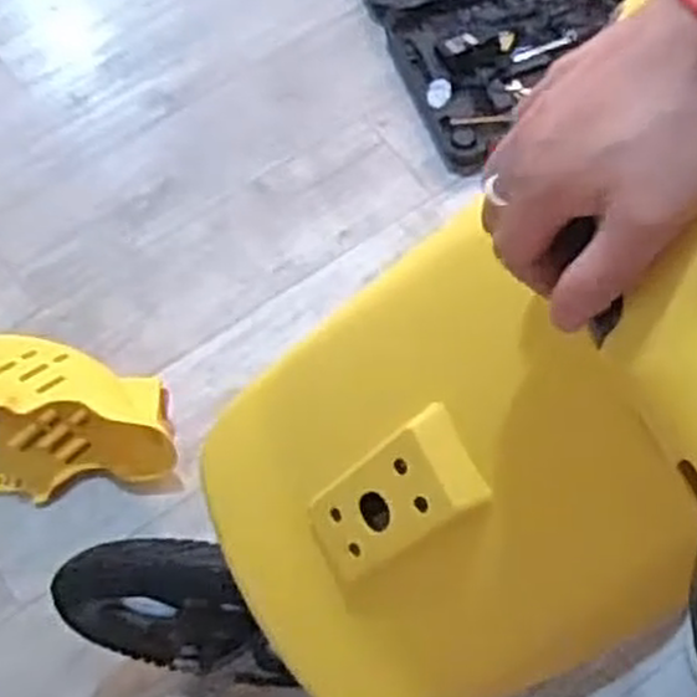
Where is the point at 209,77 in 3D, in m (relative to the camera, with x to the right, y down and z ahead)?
(-0.221, -0.440, 1.719)

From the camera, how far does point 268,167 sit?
1.60 meters

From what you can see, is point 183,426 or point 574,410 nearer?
point 574,410

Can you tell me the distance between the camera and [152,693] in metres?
1.25

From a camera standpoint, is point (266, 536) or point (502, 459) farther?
point (266, 536)

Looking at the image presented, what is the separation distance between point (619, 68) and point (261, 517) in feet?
1.25

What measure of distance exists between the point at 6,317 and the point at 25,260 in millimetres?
91

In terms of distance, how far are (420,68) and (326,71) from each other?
0.16 meters

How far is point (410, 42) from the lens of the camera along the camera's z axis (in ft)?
5.59

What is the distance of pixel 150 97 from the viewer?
66.90 inches

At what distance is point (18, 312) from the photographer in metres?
1.53

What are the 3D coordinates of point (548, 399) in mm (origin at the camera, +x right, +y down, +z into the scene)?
(101, 26, 481)

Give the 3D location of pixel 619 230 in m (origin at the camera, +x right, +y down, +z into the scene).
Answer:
(0.094, -0.041, 0.332)

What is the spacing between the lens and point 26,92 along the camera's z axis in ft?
5.67

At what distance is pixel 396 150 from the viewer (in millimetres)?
1616

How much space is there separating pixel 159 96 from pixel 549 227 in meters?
1.44

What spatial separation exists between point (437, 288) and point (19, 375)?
0.93 m

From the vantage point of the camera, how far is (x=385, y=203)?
1.58 metres

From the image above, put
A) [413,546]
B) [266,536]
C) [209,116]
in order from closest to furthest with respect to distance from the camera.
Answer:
[413,546] < [266,536] < [209,116]

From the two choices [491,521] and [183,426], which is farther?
[183,426]

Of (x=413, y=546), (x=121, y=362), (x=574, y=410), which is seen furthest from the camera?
(x=121, y=362)

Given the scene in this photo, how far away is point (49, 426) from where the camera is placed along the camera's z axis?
4.665 feet

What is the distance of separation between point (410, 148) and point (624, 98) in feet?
4.30
